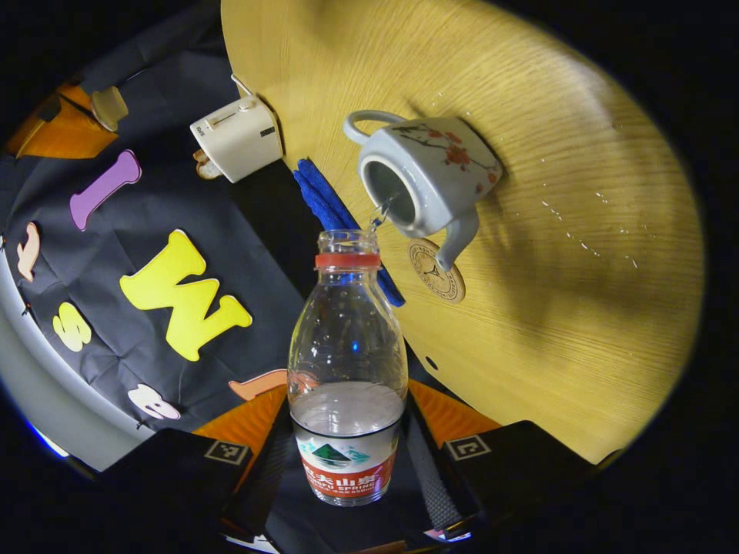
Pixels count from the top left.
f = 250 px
<question>Is the spot at pixel (456,304) or the spot at pixel (165,370) the nearer one?</question>
<answer>The spot at pixel (456,304).</answer>
<question>Depth of the spot at pixel (169,416) from the viewer?</question>
<answer>53.2 centimeters.</answer>
<question>which one closer to camera, the spot at pixel (272,125) or the spot at pixel (531,255)?</question>
<answer>The spot at pixel (531,255).</answer>
<question>Where along the depth axis is the spot at pixel (266,457), counting from the camera?</question>
<answer>6.1 centimeters.</answer>
